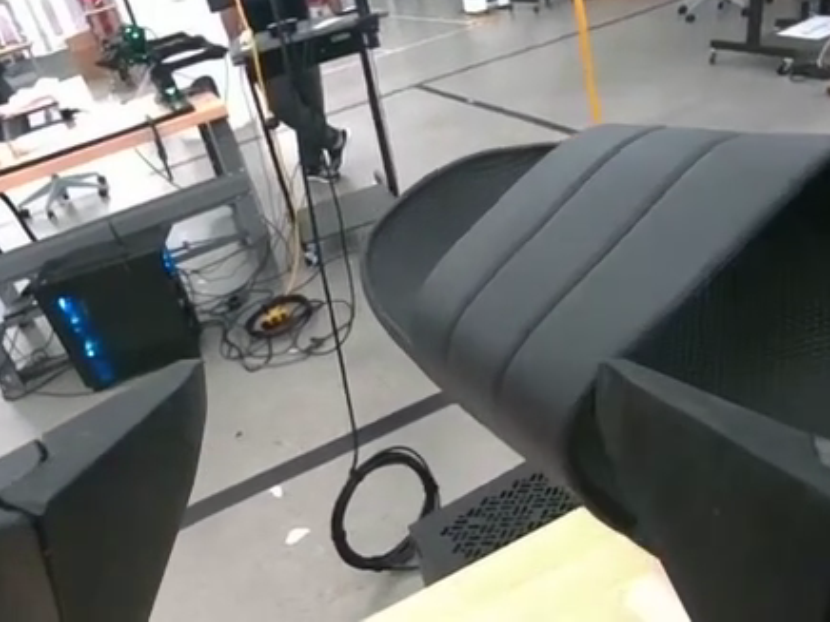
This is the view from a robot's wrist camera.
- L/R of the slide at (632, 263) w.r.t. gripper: Right.
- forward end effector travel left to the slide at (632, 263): 22 mm.
